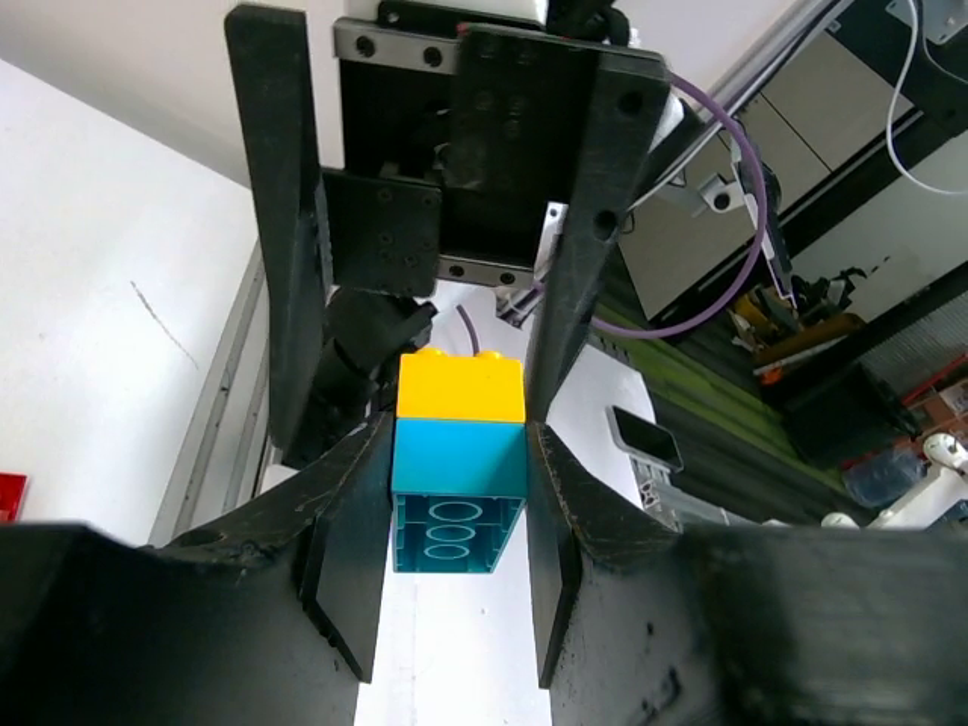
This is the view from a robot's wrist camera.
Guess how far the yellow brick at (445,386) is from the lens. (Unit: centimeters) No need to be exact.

15 cm

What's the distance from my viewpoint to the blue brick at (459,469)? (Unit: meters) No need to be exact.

0.14 m

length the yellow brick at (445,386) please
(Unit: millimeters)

31 mm

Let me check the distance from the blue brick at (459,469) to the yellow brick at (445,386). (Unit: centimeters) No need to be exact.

2 cm

